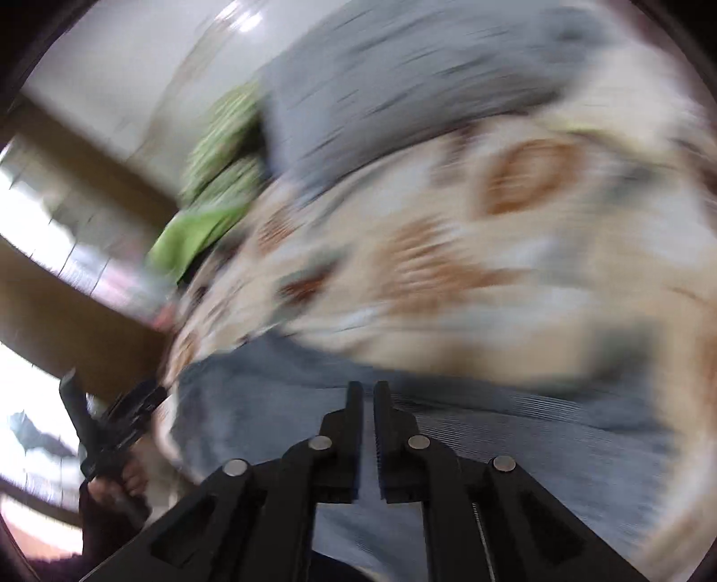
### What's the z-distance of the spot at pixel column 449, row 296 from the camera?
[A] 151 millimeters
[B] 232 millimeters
B

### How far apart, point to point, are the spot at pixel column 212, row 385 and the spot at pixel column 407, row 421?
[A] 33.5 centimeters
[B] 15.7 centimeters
A

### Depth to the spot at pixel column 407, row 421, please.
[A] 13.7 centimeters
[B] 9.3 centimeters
B

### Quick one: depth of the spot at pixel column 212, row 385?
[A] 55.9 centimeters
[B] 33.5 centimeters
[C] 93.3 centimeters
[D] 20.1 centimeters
B

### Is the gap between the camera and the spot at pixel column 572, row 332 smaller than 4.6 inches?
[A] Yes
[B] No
B

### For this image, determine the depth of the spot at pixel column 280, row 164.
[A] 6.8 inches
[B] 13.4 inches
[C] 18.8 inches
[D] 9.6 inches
C

